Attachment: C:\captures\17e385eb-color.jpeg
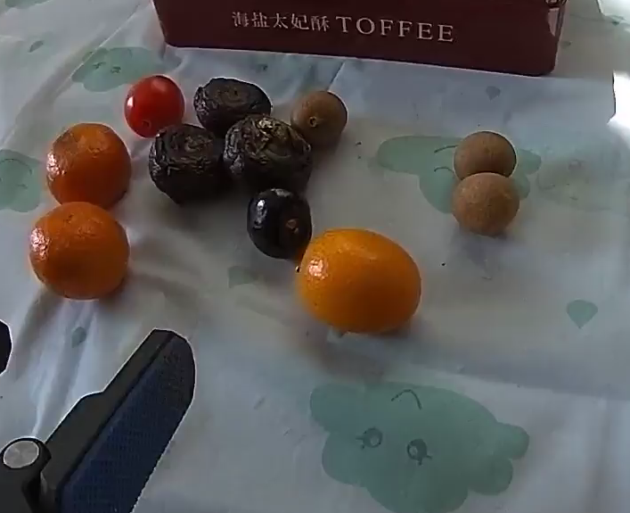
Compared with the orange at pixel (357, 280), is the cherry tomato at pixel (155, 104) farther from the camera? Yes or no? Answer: Yes
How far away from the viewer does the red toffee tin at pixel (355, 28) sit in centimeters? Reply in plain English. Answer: The red toffee tin at pixel (355, 28) lies at roughly 26.5 cm from the camera.
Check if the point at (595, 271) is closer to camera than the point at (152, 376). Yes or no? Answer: No
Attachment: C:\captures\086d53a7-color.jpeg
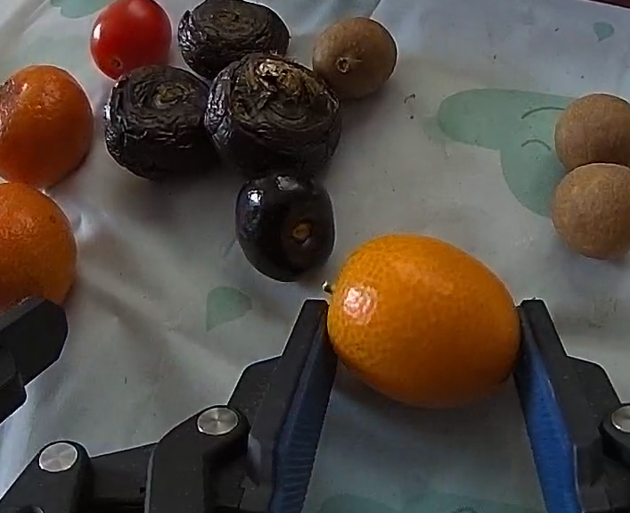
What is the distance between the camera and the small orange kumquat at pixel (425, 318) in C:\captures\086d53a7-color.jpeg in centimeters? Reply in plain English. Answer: The camera sees the small orange kumquat at pixel (425, 318) in C:\captures\086d53a7-color.jpeg at a depth of 9.9 cm.
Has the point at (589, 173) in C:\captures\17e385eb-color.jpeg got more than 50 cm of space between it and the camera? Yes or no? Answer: No
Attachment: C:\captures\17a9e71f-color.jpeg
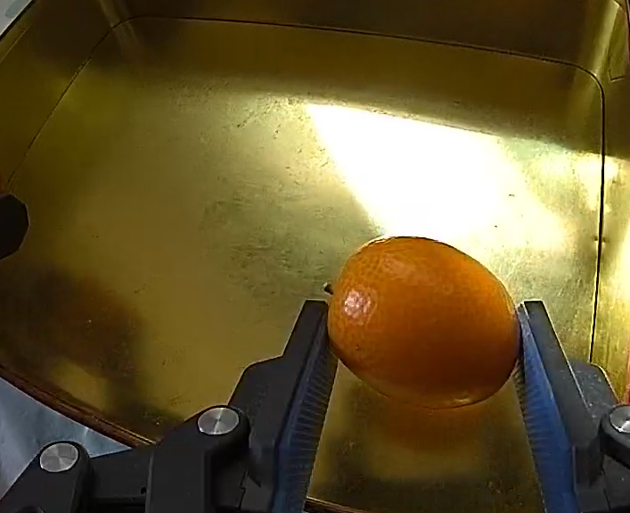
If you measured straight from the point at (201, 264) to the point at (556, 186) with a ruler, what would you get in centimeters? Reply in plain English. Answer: In the real scene, the point at (201, 264) and the point at (556, 186) are separated by 12.4 cm, point to point.
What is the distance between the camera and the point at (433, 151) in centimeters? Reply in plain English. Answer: From the look of it, the point at (433, 151) is 18.8 cm from the camera.
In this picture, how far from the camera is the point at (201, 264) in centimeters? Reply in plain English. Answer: The image puts the point at (201, 264) at a depth of 18.4 cm.
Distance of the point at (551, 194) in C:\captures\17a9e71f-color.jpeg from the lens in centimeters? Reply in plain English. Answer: The estimated depth of the point at (551, 194) in C:\captures\17a9e71f-color.jpeg from the camera is 17.2 cm.
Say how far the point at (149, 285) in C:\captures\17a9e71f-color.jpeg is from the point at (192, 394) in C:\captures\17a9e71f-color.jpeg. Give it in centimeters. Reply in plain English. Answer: The Euclidean distance from the point at (149, 285) in C:\captures\17a9e71f-color.jpeg to the point at (192, 394) in C:\captures\17a9e71f-color.jpeg measures 4.2 cm.
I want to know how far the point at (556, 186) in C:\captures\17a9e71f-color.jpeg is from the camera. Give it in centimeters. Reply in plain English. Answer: From the look of it, the point at (556, 186) in C:\captures\17a9e71f-color.jpeg is 17.3 cm from the camera.
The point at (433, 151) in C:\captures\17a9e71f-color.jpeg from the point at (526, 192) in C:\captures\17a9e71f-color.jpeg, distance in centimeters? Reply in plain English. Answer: The point at (433, 151) in C:\captures\17a9e71f-color.jpeg and the point at (526, 192) in C:\captures\17a9e71f-color.jpeg sit about 3.6 cm from each other.
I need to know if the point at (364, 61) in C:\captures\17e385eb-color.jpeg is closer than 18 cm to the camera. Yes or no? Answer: No
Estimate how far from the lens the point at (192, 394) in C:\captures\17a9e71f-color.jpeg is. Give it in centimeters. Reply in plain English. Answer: The point at (192, 394) in C:\captures\17a9e71f-color.jpeg has a depth from the camera of 16.4 cm.
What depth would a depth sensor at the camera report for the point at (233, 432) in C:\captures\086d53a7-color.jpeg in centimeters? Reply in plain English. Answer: The scene depth at the point at (233, 432) in C:\captures\086d53a7-color.jpeg is 8.2 cm.
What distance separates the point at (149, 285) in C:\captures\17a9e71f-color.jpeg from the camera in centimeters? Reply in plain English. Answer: The point at (149, 285) in C:\captures\17a9e71f-color.jpeg appears at a camera distance of 18.3 cm.
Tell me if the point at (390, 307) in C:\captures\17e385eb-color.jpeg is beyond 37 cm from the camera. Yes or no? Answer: No
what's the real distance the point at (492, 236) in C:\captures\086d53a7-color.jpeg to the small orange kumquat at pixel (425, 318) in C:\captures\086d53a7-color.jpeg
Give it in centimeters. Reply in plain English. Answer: Straight-line distance, the point at (492, 236) in C:\captures\086d53a7-color.jpeg to the small orange kumquat at pixel (425, 318) in C:\captures\086d53a7-color.jpeg: 4.8 cm.
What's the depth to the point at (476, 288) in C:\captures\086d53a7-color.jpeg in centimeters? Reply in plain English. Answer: The range from the camera to the point at (476, 288) in C:\captures\086d53a7-color.jpeg is 10.2 cm.
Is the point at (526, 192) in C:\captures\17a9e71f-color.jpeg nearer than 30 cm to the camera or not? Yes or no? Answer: Yes
